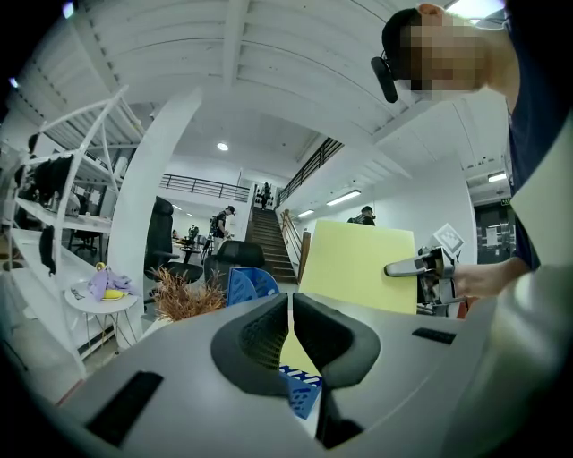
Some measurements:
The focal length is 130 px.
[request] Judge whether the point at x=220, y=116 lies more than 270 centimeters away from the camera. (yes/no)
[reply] Yes
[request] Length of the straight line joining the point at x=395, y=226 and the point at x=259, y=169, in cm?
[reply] Around 615.4 centimeters
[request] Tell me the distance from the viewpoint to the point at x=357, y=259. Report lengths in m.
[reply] Around 0.246 meters
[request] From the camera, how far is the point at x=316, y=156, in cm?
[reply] Around 352.9 centimeters
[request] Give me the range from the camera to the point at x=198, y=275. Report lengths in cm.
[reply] Around 121.6 centimeters
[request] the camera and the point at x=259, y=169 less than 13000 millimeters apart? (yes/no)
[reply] Yes
